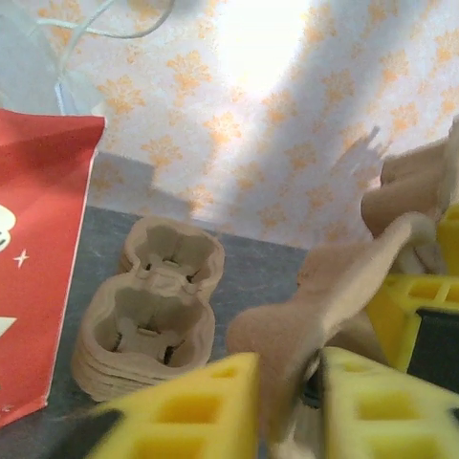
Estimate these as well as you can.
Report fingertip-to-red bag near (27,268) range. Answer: Something like 188 mm.
